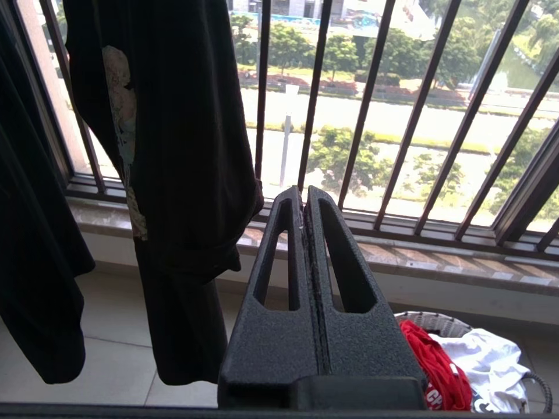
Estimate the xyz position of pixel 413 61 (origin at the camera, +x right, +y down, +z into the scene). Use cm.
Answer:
(32.1, -35.4, 91.9)

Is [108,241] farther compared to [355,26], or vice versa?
[108,241]

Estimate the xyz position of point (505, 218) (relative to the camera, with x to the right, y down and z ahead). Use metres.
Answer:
(0.713, 0.028, 1.210)

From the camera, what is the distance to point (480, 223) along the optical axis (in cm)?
126.0

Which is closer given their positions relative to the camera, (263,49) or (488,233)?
(263,49)

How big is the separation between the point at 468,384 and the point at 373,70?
0.747 metres

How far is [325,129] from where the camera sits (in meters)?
1.080

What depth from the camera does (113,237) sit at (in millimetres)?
1322

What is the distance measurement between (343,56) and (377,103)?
0.507 ft

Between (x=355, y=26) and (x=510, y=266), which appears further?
(x=510, y=266)

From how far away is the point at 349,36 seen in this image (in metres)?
0.899

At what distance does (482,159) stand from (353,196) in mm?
379

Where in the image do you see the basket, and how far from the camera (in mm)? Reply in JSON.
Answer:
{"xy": [431, 319], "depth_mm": 1025}

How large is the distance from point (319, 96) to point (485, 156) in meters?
0.496

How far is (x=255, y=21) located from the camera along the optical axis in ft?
2.974

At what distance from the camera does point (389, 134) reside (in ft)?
3.481

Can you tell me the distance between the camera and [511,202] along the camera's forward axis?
3.893 ft

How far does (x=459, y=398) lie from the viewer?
2.572 feet
